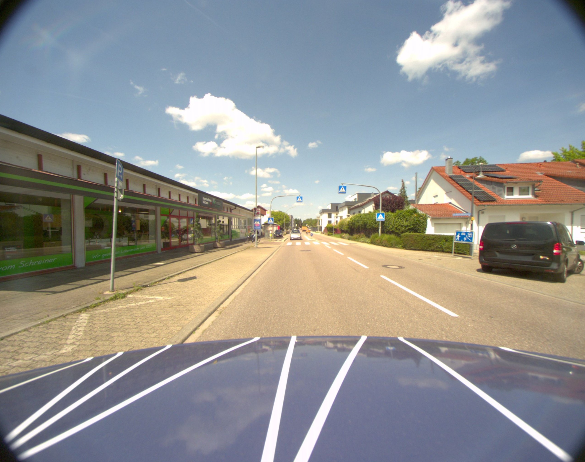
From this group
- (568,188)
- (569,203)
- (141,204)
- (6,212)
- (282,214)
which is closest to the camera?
(141,204)

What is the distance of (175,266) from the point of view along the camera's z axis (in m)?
8.71

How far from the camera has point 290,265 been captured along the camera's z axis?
31.7 ft

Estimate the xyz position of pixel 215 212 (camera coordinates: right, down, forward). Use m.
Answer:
(-5.78, -1.36, 15.66)

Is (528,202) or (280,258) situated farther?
(528,202)

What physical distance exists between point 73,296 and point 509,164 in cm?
3291

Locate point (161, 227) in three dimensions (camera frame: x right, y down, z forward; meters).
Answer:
(-7.93, -0.21, 12.65)

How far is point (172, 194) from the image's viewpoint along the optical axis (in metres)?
13.8

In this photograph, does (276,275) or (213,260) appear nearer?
(276,275)

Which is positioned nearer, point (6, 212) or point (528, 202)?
point (6, 212)

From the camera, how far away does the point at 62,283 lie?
6.10 metres

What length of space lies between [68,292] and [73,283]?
1.36m

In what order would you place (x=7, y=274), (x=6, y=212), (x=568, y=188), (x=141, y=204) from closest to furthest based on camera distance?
1. (x=7, y=274)
2. (x=141, y=204)
3. (x=6, y=212)
4. (x=568, y=188)

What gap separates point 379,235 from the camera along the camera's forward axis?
68.0ft

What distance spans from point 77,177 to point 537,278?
1613 centimetres

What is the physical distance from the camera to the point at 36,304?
4.42 meters

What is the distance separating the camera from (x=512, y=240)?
21.2 feet

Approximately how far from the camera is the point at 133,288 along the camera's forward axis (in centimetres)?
545

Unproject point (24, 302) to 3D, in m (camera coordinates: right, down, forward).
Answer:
(-5.71, 1.53, 4.48)

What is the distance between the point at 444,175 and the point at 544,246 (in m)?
17.6

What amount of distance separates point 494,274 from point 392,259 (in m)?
4.28

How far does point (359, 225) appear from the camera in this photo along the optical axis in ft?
92.4

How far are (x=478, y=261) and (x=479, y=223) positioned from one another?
1264cm
